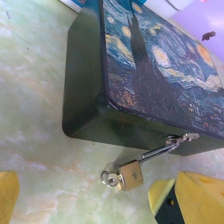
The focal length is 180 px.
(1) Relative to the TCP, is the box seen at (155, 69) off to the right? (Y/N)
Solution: Y
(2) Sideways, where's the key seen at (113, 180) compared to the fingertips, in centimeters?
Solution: Right 1.9 cm
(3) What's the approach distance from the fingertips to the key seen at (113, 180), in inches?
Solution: ~3.2 in
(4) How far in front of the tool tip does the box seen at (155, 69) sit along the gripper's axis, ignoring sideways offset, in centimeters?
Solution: ~12.8 cm
